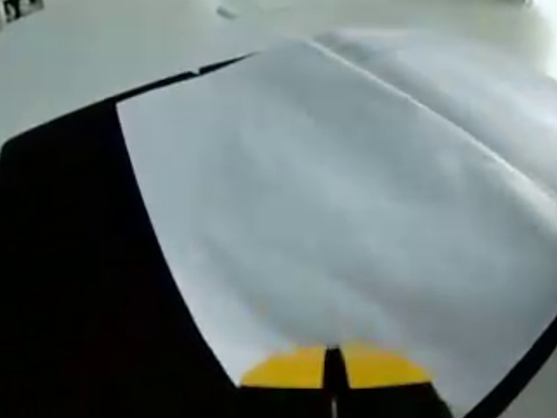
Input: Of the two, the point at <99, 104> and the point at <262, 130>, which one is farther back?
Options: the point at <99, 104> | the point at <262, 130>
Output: the point at <99, 104>
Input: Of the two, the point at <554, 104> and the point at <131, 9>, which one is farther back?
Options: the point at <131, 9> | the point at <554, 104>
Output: the point at <131, 9>
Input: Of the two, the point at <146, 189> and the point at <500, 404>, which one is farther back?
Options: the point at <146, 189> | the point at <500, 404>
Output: the point at <146, 189>
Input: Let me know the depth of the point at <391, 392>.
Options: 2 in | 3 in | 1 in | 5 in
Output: 3 in
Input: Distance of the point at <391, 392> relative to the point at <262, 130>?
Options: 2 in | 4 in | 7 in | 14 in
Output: 7 in
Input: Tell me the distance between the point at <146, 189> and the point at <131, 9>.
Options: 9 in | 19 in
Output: 19 in
